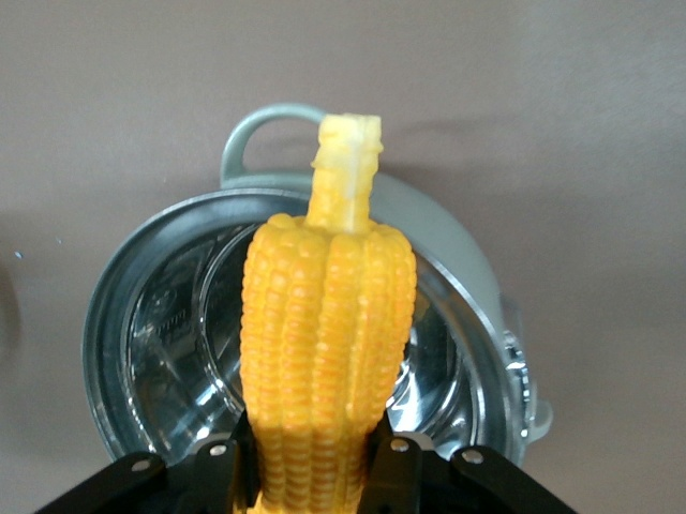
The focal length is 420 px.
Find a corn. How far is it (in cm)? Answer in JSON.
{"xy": [329, 283], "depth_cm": 10.5}
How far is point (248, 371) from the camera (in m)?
0.12
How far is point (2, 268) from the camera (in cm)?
41.0
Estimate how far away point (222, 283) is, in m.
0.29
